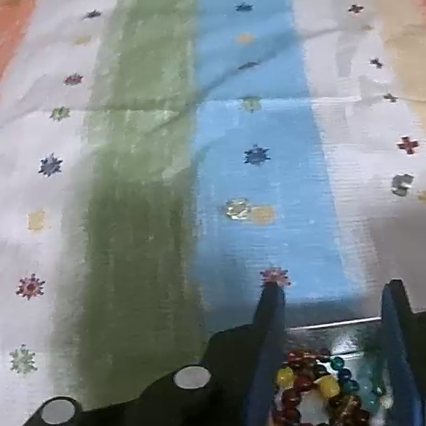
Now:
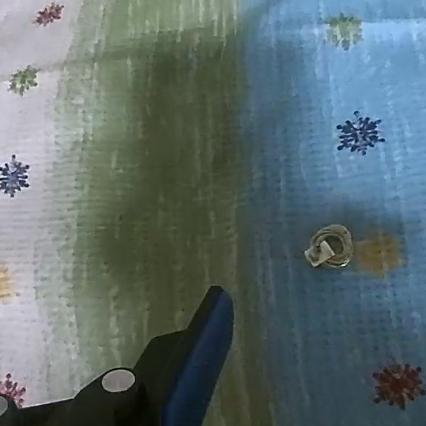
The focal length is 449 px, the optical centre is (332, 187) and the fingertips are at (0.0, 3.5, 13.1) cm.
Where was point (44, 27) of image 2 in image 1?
[71, 86]
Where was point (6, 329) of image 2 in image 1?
[34, 249]
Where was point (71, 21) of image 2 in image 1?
[90, 85]
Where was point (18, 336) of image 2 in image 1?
[43, 252]
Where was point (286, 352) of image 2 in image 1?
[210, 258]
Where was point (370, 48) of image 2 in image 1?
[265, 113]
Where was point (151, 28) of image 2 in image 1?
[141, 95]
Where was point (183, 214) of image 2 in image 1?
[155, 189]
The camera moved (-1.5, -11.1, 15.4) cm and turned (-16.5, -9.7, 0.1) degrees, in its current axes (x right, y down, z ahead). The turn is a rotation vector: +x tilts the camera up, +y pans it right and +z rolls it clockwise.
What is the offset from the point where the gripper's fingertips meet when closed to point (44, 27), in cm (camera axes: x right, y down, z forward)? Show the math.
Match in image 1: (71, 86)
Lens distortion: large, but it has little effect on this depth
With the camera's turn undone = (71, 86) rotated by (16.5, 9.7, -0.1) degrees = (142, -48)
Shift in x = 142 - 44 = 98 px
Pixels from centre = 142 - 332 = -190 px
Depth = (focal length * move right - pixels from centre * move ahead) / shift = (449 * (-1.5) - (-190) * 15.4) / 98 = (-673.5 - (-2926)) / 98 = 2252.5 / 98 = 23.0 cm
Right of the camera ~ -18.4 cm
Down from the camera ~ -10.3 cm
From the fingertips = (right, down, depth) - fingertips = (-18.4, -10.3, 23.0) - (0.0, 3.5, 13.1) = (-18.4, -13.8, 9.9) cm
If I closed now, would that point be between the fingertips? no
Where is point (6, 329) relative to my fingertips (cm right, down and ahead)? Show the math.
Match in image 1: (34, 249)
Lens distortion: too large to triangulate
Depth ~ 16.8 cm
Right of the camera ~ -15.9 cm
Down from the camera ~ 6.9 cm
From the fingertips = (right, down, depth) - fingertips = (-15.9, 6.9, 16.8) - (0.0, 3.5, 13.1) = (-15.9, 3.4, 3.7) cm
If I closed now, would that point be between the fingertips? no
